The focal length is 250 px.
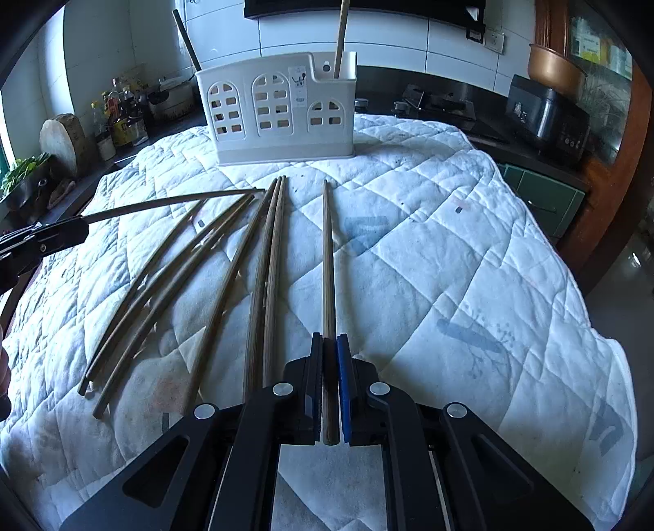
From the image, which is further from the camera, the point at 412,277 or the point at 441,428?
the point at 412,277

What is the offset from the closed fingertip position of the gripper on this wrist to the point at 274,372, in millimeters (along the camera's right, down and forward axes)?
(-29, 15, -1)

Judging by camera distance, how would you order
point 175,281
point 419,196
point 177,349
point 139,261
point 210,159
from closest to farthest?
point 177,349 < point 175,281 < point 139,261 < point 419,196 < point 210,159

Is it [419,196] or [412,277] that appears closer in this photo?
[412,277]

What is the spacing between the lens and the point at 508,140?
511 millimetres

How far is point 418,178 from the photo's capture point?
10.36 inches

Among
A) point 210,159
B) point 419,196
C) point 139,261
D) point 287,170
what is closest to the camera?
point 139,261

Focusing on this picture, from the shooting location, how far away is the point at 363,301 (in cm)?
16.0

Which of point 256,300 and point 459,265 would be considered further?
point 459,265

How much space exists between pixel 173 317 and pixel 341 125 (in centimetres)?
27.0

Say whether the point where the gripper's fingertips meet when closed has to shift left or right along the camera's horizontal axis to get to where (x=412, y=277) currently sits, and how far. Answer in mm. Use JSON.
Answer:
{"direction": "right", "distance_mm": 60}

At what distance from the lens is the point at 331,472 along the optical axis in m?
0.096

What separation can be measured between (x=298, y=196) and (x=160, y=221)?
0.156 metres

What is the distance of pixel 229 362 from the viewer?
133 mm

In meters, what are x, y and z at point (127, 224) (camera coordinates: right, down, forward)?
(-0.244, -0.066, 0.233)

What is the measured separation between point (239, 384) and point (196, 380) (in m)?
0.026

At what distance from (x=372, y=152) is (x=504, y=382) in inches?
12.12

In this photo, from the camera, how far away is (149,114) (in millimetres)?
622

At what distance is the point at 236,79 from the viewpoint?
207 millimetres

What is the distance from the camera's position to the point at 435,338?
14.1 centimetres

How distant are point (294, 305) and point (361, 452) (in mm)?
97

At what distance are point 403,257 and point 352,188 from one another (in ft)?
0.348

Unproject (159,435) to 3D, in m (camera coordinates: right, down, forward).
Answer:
(-0.096, 0.091, 0.100)

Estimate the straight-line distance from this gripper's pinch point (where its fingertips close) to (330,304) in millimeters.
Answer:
28

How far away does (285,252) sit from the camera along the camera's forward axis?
19.0 cm

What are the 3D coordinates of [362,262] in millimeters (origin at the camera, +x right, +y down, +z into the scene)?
(27, -12, 182)

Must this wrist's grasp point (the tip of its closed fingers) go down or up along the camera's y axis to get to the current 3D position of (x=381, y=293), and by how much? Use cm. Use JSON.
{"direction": "up", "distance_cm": 2.6}
